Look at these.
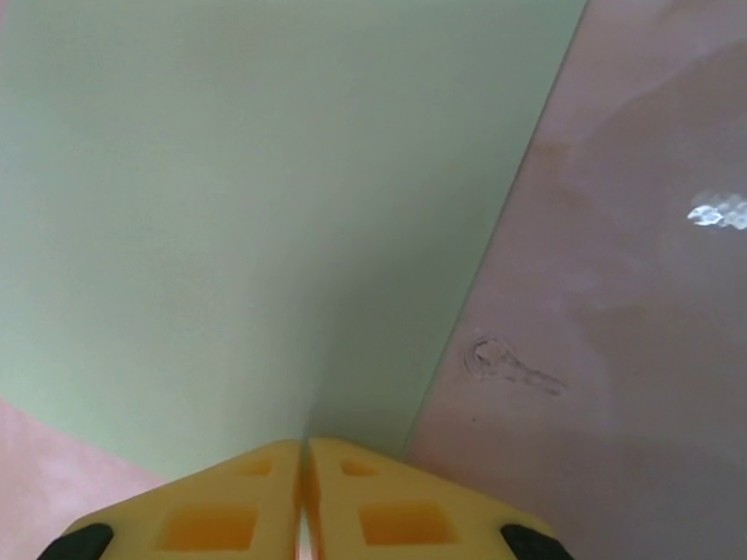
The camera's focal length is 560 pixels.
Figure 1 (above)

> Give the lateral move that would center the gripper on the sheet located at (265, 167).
Left: 0.7 centimetres.
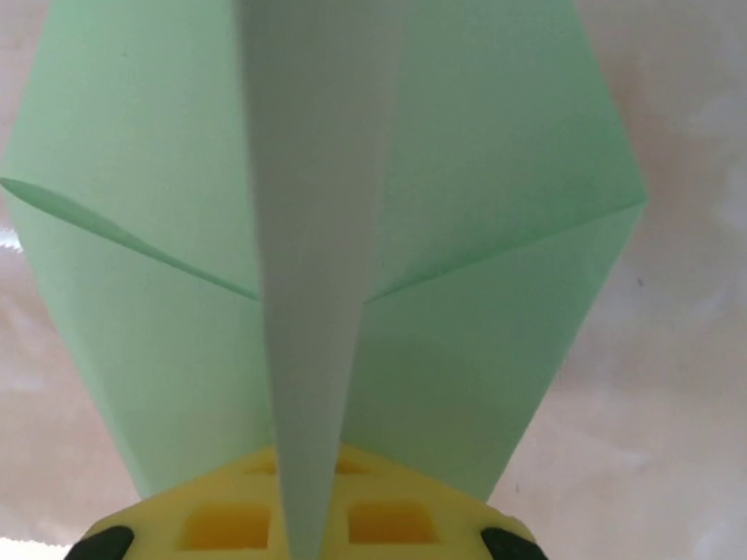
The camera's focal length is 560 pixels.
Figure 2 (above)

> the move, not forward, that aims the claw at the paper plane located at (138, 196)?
Left: 2.9 centimetres, up: 4.1 centimetres.
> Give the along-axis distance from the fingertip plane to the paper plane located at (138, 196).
2.1 centimetres.
